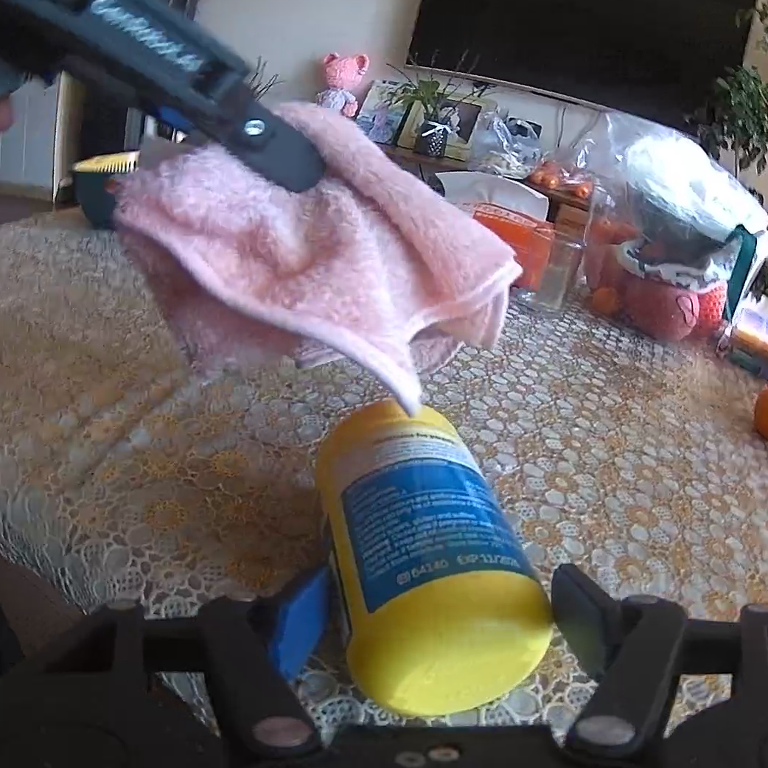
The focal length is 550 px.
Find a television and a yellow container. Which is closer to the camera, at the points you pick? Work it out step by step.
Television: at (598, 23), depth ≈ 140.2 cm
Yellow container: at (447, 612), depth ≈ 11.4 cm
Compare the depths: 11.4 < 140.2
Closer: yellow container
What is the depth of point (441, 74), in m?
1.711
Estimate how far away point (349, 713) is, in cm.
16.0
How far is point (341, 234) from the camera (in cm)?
15.8
